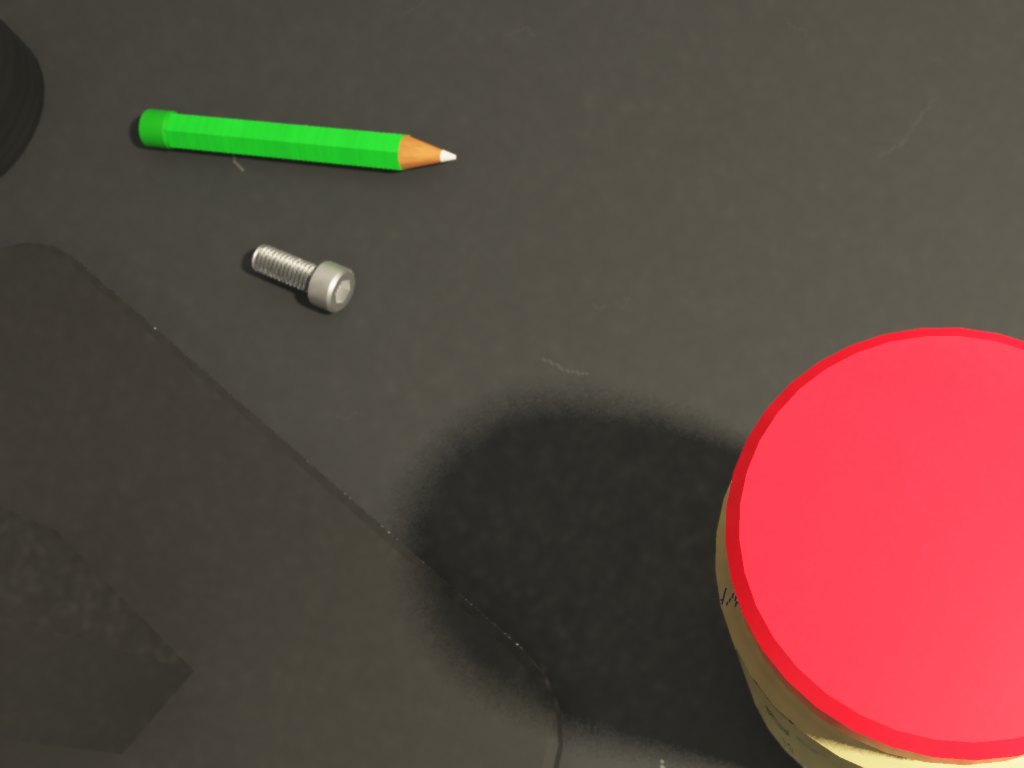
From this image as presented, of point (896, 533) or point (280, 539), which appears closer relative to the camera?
point (896, 533)

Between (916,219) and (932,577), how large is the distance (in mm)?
164

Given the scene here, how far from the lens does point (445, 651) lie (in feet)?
0.94

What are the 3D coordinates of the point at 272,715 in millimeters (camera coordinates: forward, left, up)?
(289, 55, -77)

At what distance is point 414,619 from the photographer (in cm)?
28.9

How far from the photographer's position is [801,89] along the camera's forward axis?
325 mm

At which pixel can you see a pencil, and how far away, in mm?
[286,141], 343 mm

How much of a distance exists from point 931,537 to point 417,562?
0.15 metres

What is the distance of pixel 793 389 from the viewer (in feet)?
0.58

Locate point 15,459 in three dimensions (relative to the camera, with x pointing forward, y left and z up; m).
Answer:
(0.327, 0.130, -0.020)

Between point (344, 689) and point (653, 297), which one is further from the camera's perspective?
point (653, 297)

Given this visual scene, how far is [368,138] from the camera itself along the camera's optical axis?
1.106ft

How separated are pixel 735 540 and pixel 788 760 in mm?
120

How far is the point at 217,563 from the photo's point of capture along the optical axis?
0.30 m

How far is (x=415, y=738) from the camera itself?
0.918 ft

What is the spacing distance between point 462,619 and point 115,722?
0.267 ft

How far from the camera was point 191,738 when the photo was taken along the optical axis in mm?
291

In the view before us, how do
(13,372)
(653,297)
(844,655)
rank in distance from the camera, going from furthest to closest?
(13,372), (653,297), (844,655)
